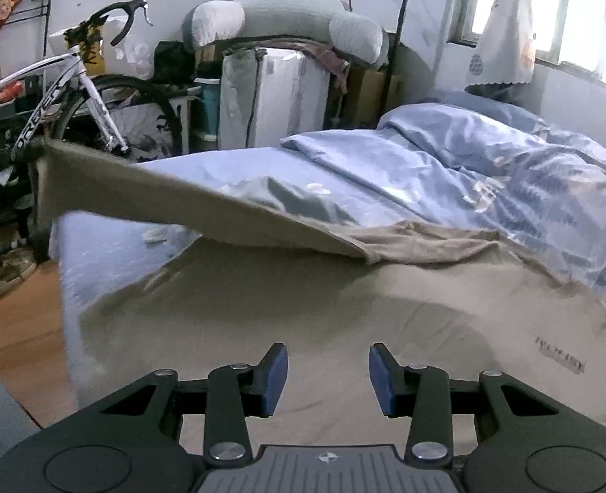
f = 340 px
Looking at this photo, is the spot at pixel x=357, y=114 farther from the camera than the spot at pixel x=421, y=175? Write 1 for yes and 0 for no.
1
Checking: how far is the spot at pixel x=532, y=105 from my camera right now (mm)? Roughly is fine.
1034
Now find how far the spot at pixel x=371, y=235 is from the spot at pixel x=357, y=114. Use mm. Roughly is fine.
1098
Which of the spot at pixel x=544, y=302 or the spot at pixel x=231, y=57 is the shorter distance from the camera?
spot at pixel x=544, y=302
